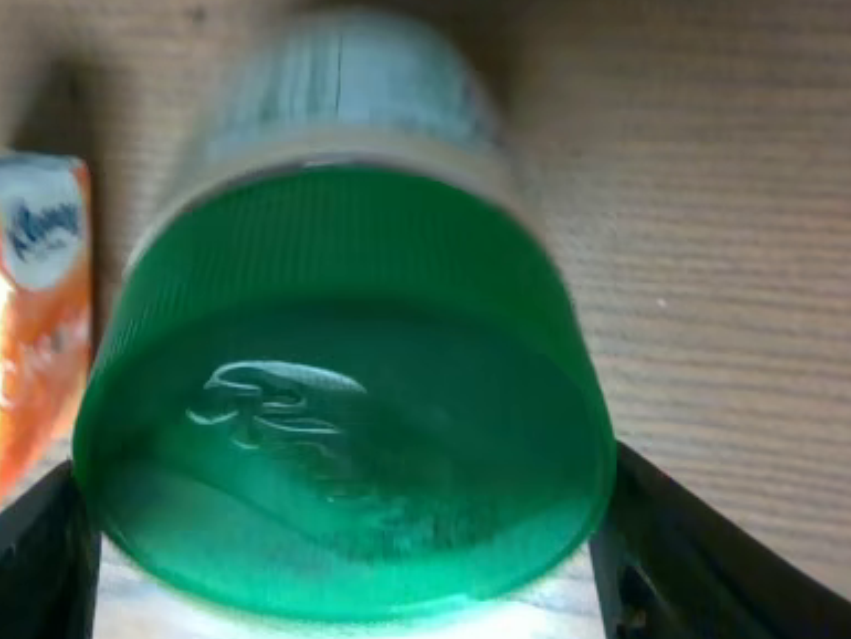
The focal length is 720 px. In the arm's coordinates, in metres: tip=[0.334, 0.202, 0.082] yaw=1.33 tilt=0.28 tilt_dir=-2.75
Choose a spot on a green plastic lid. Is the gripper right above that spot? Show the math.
Green plastic lid: at (345, 414)
Where the gripper would land: (325, 516)
Gap right in the image ≈ 0.005 m
Gap up in the image ≈ 0.019 m
Image right, in the arm's axes = (cos(yaw), sin(yaw)) = (cos(1.33), sin(1.33)) = (0.238, 0.971)
Image up, in the arm's axes = (-sin(yaw), cos(yaw)) = (-0.971, 0.238)
Move = gap right · image right + gap up · image up = 0.005 · (0.238, 0.971) + 0.019 · (-0.971, 0.238) = (-0.017, 0.009) m
New position = tip + move = (0.334, 0.202) + (-0.017, 0.009) = (0.317, 0.211) m
Length of the move = √((-0.017)² + 0.009²) = 0.019 m
Lined up (within 0.02 m)? 0.019 < 0.02, so yes
